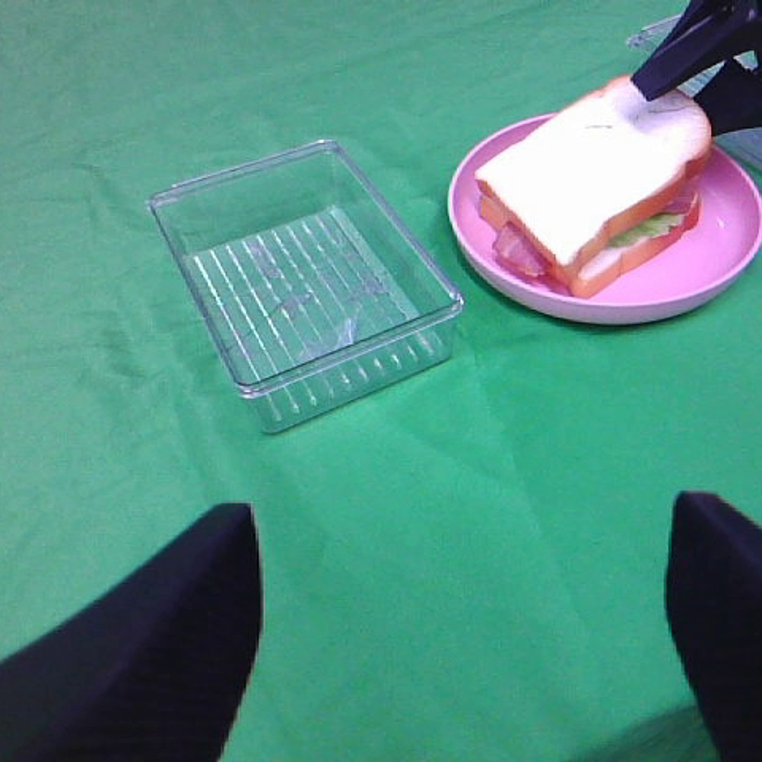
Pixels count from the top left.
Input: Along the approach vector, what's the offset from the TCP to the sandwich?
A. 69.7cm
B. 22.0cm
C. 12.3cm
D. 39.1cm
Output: D
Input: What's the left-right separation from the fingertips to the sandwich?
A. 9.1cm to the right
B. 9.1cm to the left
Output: A
